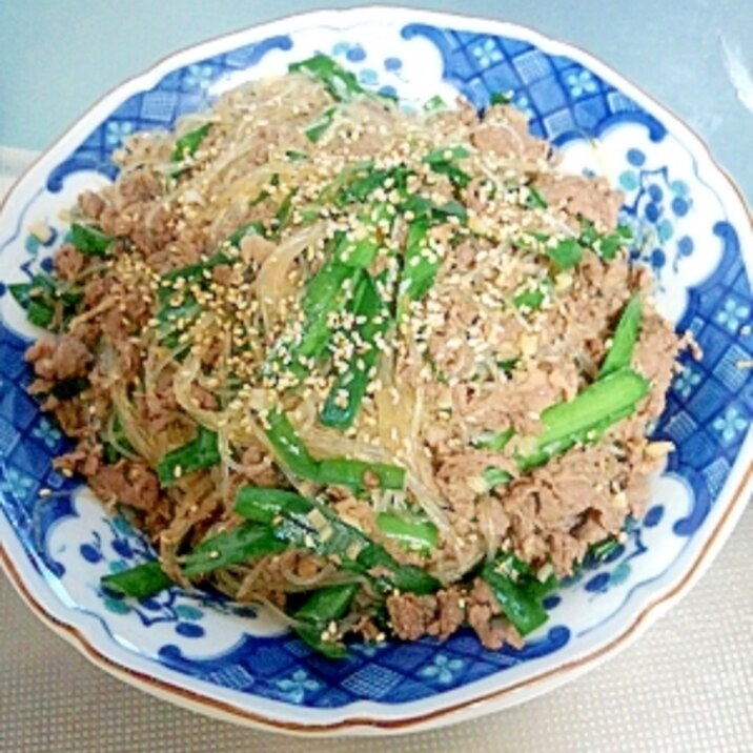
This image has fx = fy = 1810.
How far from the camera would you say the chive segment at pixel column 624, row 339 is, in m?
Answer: about 0.504 metres
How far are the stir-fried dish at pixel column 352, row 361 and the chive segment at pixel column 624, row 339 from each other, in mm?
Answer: about 78 millimetres
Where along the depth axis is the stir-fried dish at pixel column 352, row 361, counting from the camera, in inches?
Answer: about 19.0 inches
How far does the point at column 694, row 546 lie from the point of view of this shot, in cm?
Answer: about 46.4 centimetres
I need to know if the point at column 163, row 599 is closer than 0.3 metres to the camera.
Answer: no
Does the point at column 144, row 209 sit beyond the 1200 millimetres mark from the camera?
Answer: no
